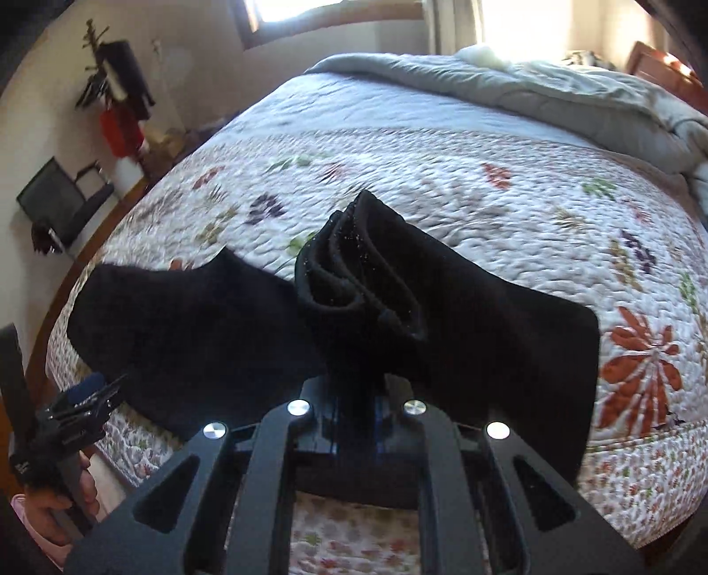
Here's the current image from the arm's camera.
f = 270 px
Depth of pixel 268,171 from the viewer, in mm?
456 millimeters.
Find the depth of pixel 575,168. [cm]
37.1 centimeters.
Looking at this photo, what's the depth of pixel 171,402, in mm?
205 millimeters.
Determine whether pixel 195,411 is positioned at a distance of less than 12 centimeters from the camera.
No.
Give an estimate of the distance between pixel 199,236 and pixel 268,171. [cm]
18.9 centimeters.
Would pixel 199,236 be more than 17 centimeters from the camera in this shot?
Yes.
